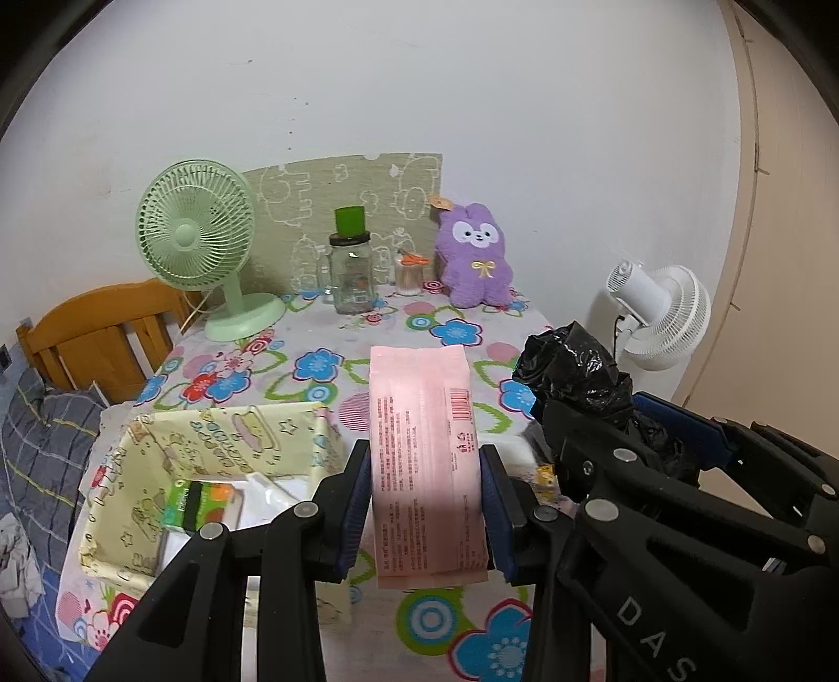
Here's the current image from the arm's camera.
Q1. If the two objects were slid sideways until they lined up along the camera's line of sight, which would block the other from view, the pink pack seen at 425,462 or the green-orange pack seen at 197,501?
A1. The pink pack

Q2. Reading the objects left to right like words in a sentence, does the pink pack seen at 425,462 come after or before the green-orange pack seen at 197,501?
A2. After

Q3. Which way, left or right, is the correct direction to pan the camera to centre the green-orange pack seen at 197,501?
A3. Left

